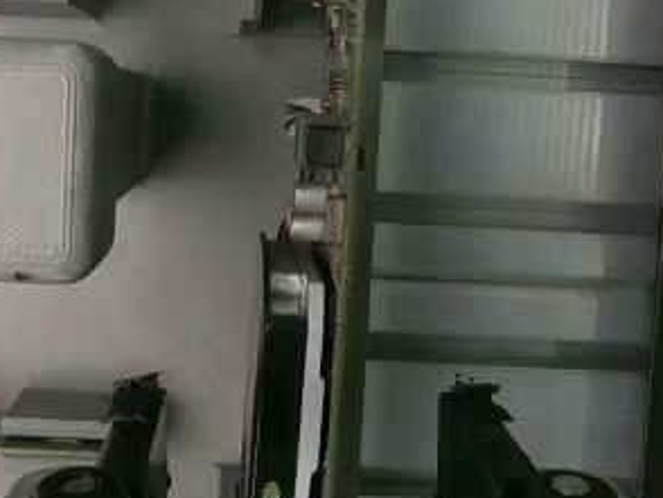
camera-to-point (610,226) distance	0.258 metres
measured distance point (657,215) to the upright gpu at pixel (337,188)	0.124 metres
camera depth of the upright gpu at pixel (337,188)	0.172 metres
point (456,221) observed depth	0.255 metres
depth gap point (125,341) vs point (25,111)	0.150 metres
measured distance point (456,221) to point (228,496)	0.097 metres
